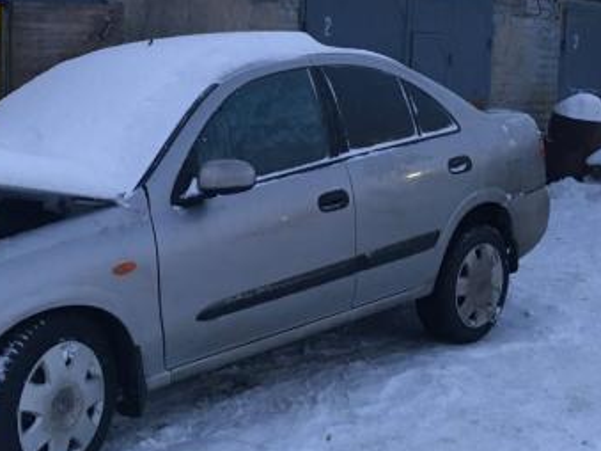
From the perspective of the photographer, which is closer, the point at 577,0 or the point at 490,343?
the point at 490,343

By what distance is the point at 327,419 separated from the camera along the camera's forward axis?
4.25 metres

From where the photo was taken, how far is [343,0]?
9.47 metres

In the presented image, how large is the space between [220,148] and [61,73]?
1280 millimetres

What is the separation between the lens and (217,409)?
14.3 ft

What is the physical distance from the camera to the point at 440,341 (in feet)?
17.8

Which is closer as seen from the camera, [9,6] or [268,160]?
[268,160]

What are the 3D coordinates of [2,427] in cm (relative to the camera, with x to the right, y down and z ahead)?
(-105, 71, 329)

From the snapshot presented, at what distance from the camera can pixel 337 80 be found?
4.71 metres

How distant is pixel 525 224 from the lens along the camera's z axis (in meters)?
5.69

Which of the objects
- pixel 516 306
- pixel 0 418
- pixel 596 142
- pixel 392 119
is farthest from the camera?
pixel 596 142

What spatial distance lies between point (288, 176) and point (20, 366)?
5.07ft

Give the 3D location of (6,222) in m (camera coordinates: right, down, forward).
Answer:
(-1.16, -0.01, 3.64)

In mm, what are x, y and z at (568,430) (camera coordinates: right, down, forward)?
(1132, 868, 4282)

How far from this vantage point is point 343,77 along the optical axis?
4.75m

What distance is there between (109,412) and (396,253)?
178 centimetres

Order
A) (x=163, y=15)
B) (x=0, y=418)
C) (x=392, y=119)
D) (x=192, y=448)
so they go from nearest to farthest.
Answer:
(x=0, y=418) → (x=192, y=448) → (x=392, y=119) → (x=163, y=15)

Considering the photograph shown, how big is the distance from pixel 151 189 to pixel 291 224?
0.73 meters

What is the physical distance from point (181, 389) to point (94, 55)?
1801 millimetres

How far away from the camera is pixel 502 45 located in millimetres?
11963

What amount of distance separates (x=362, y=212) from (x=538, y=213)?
1.61m

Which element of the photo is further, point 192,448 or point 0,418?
point 192,448

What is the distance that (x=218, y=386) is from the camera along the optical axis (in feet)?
15.3
